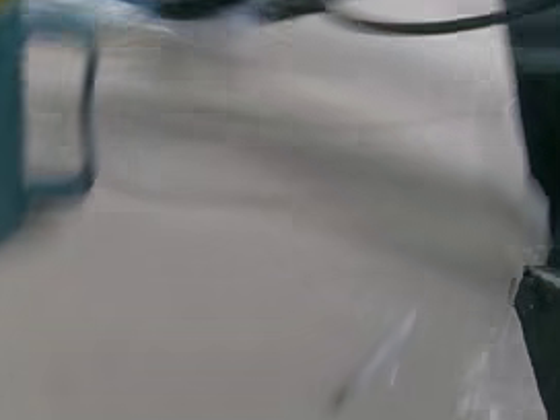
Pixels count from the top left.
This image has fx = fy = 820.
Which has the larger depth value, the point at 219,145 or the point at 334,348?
The point at 219,145 is the farther one.

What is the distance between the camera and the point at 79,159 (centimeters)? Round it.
It's about 34 centimetres away.

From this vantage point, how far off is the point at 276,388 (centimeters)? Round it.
The depth is 25 centimetres.

